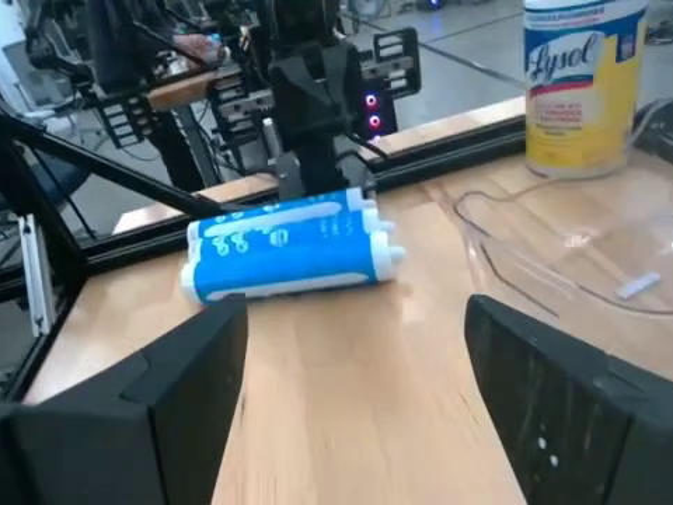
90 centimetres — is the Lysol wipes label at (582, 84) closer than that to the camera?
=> yes
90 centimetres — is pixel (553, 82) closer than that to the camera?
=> yes
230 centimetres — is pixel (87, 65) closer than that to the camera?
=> yes
